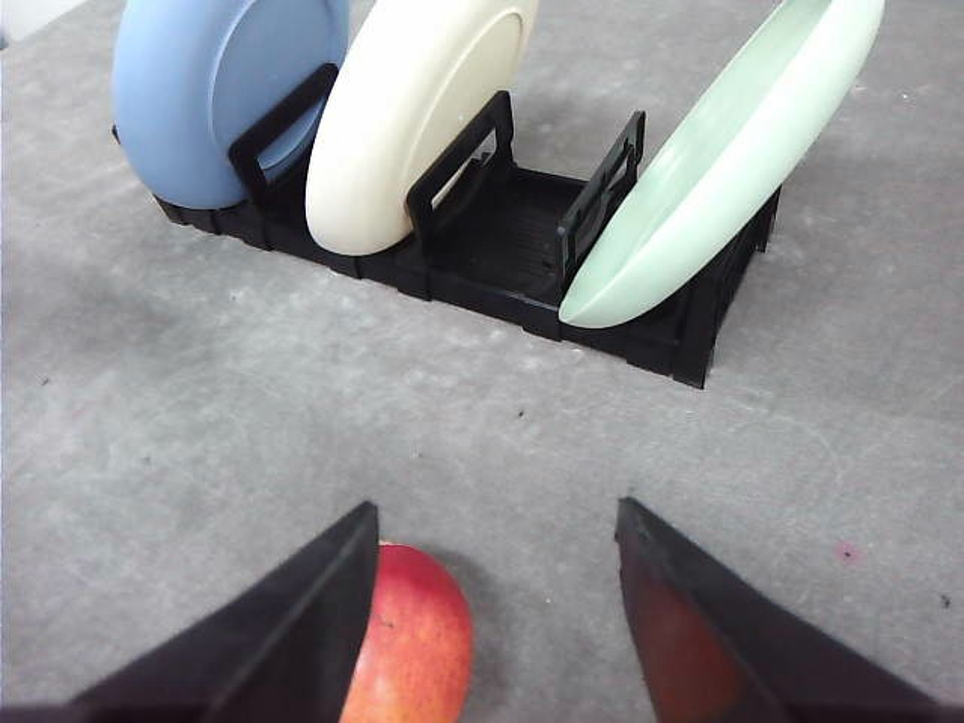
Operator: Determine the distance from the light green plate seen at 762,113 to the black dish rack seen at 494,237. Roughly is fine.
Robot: 0.20 meters.
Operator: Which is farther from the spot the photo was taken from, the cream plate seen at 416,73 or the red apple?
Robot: The cream plate.
